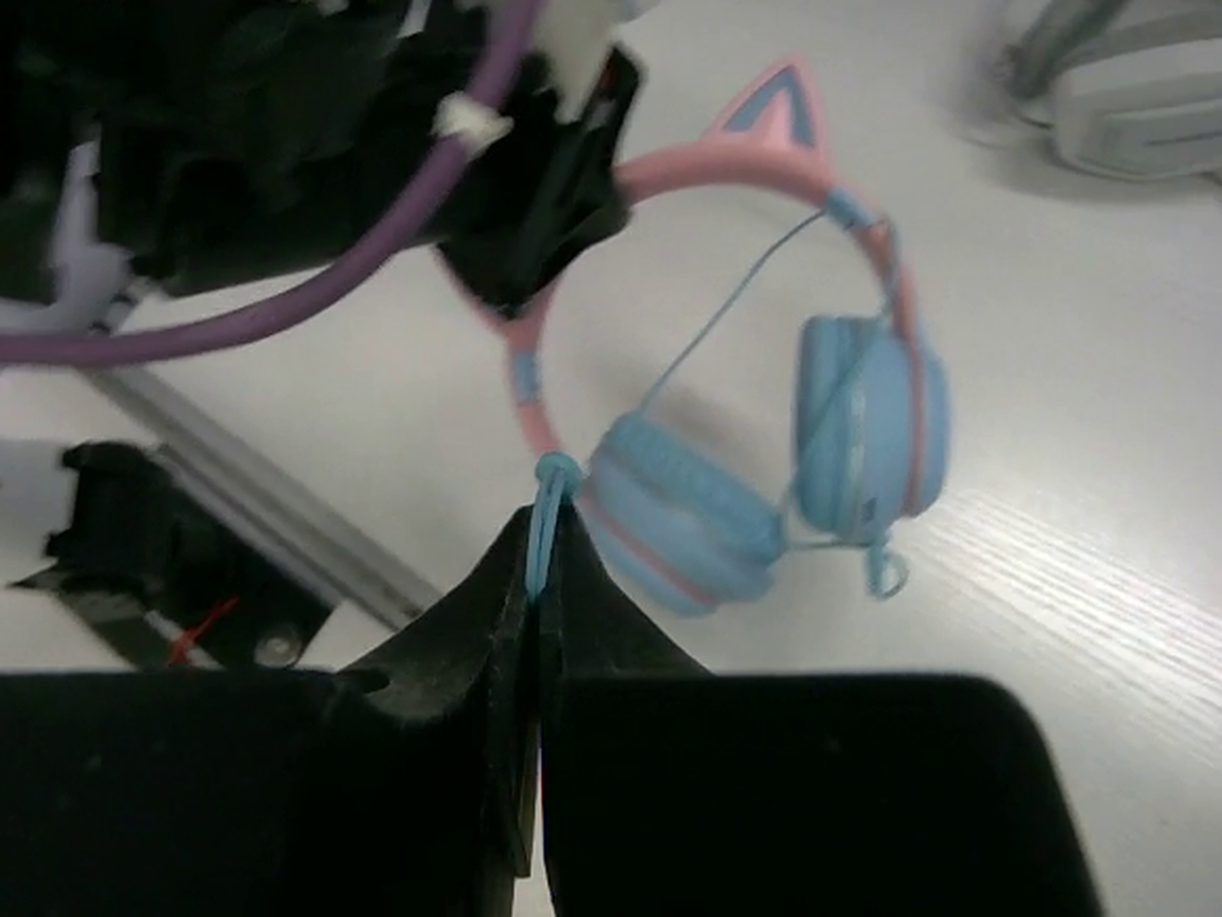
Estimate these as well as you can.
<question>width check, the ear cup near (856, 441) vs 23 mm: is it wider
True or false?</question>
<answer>True</answer>
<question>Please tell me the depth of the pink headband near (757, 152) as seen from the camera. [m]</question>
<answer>From where the picture was taken, the pink headband near (757, 152) is about 0.334 m away.</answer>
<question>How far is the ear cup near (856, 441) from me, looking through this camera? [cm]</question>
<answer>From where the picture was taken, the ear cup near (856, 441) is about 31.1 cm away.</answer>
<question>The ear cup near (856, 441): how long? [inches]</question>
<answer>The estimated length of the ear cup near (856, 441) is 3.5 in.</answer>
